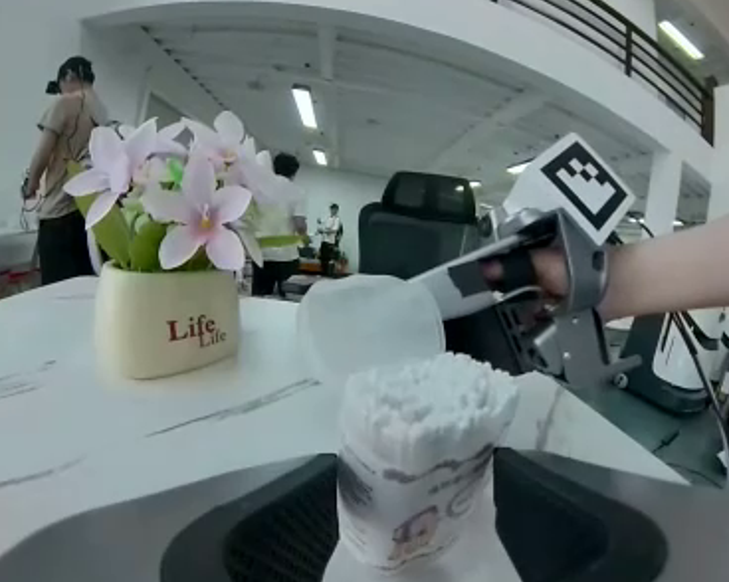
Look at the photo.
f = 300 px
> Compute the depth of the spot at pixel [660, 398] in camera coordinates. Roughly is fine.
The camera is 151cm from the spot at pixel [660, 398].
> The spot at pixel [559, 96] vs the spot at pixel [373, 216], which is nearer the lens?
Should be the spot at pixel [373, 216].
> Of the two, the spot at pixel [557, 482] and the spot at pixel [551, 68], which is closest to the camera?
The spot at pixel [557, 482] sits closer.
